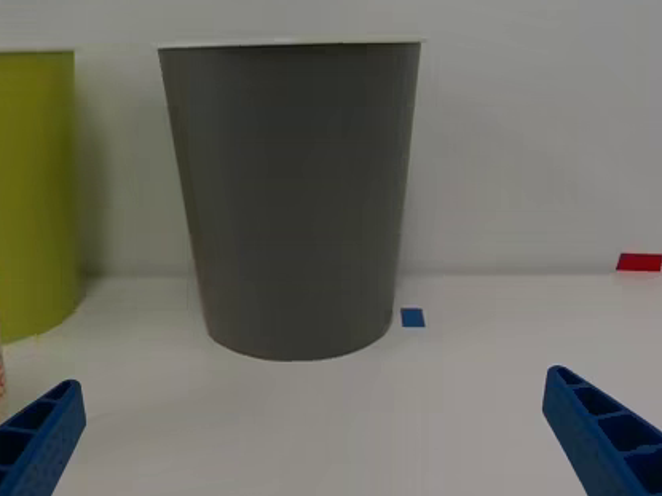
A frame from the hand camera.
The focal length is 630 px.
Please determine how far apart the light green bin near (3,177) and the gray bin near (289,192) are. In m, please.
0.22 m.
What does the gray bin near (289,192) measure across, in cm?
17 cm.
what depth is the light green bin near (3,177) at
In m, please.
0.46 m.
